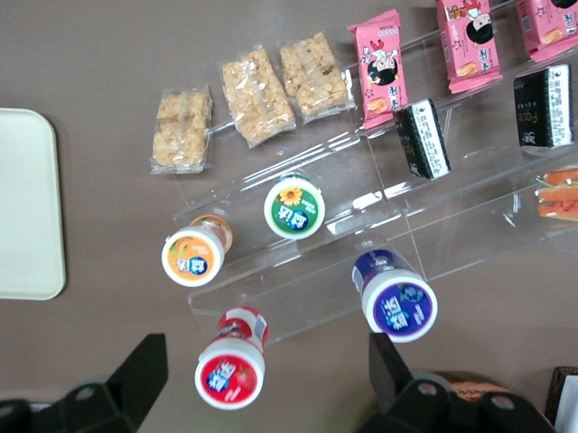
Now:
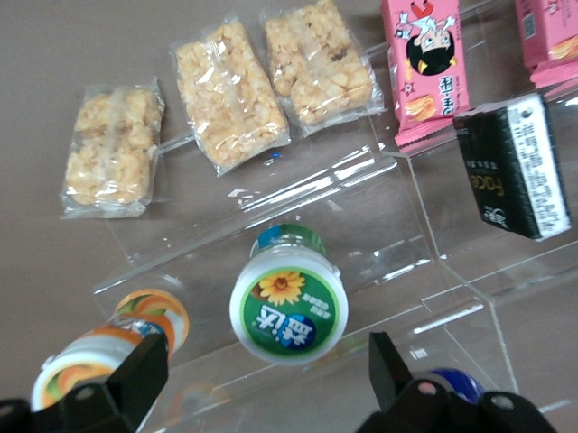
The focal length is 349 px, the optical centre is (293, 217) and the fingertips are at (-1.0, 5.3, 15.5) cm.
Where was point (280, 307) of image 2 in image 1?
[290, 207]
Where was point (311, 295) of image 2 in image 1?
[305, 200]
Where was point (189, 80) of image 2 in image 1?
[230, 86]
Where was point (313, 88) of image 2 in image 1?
[310, 93]
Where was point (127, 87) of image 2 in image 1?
[189, 90]
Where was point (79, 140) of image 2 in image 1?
[160, 124]
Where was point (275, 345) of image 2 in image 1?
[287, 228]
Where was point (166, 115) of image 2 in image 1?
[213, 109]
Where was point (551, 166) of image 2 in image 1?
[437, 138]
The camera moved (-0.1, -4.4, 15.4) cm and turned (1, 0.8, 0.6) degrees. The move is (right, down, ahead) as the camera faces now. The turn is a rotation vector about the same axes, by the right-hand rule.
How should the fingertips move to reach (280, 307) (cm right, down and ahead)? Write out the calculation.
Match in image 1: (290, 207)
Lens distortion: small
Corrected for the turn = (290, 207) rotated by (-1, -0.8, -0.6) degrees = (285, 213)
Disparity in y = 213 - 307 = -94 px
Pixels from centre = 213 - 217 = -4 px
Depth = (focal length * move down - pixels from centre * move ahead) / disparity = (349 * (-4.4) - (-4) * 15.4) / (-94) = (-1535.6 - (-61.6)) / (-94) = -1474 / (-94) = 15.7 cm
Right of the camera = (x - centre x) * depth / focal length = (280 - 293) * 15.7 / 349 = -0.6 cm
Down from the camera = (y - centre y) * depth / focal length = (307 - 217) * 15.7 / 349 = 4.0 cm
From the fingertips = (right, down, depth) - fingertips = (-0.6, 4.0, 15.7) - (-1.0, 5.3, 15.5) = (0.4, -1.3, 0.2) cm
If I closed now, would that point be between the fingertips? maybe
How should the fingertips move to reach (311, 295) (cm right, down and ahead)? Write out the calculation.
Match in image 1: (305, 200)
Lens distortion: small
Corrected for the turn = (305, 200) rotated by (-1, -0.8, -0.6) degrees = (300, 206)
Disparity in y = 206 - 295 = -89 px
Pixels from centre = 206 - 217 = -11 px
Depth = (focal length * move down - pixels from centre * move ahead) / disparity = (349 * (-4.4) - (-11) * 15.4) / (-89) = (-1535.6 - (-169.4)) / (-89) = -1366.2 / (-89) = 15.4 cm
Right of the camera = (x - centre x) * depth / focal length = (311 - 293) * 15.4 / 349 = 0.8 cm
Down from the camera = (y - centre y) * depth / focal length = (295 - 217) * 15.4 / 349 = 3.4 cm
From the fingertips = (right, down, depth) - fingertips = (0.8, 3.4, 15.4) - (-1.0, 5.3, 15.5) = (1.8, -1.9, -0.1) cm
If I closed now, would that point be between the fingertips? no
